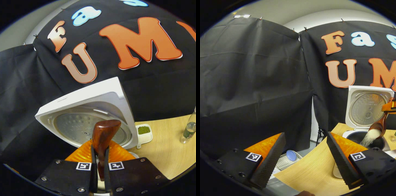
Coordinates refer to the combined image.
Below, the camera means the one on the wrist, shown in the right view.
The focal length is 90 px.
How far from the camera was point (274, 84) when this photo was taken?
668 mm

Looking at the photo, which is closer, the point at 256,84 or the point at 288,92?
the point at 256,84

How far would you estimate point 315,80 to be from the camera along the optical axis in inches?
39.80

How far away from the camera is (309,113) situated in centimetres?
108.3

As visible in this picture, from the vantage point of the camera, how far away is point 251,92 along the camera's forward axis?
50.5 cm

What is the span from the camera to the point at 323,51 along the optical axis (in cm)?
83.6

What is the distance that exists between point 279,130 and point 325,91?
28.18 inches

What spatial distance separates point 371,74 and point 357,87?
0.447 meters

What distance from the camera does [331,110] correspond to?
1000mm

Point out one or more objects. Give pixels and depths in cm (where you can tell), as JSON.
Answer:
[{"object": "booth wall", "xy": [244, 81], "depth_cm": 46.6}, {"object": "rice cooker", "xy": [367, 107], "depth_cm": 31.7}, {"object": "table", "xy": [309, 171]}]

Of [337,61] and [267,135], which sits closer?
[267,135]

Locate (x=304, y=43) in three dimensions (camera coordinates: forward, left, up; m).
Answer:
(0.980, -0.071, 0.840)

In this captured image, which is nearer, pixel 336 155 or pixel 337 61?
pixel 336 155

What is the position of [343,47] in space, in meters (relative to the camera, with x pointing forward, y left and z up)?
(0.645, -0.445, 0.589)

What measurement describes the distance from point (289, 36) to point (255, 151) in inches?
48.35

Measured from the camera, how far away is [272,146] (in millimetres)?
97

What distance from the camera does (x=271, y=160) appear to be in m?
0.073

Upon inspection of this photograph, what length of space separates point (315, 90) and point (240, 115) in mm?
865
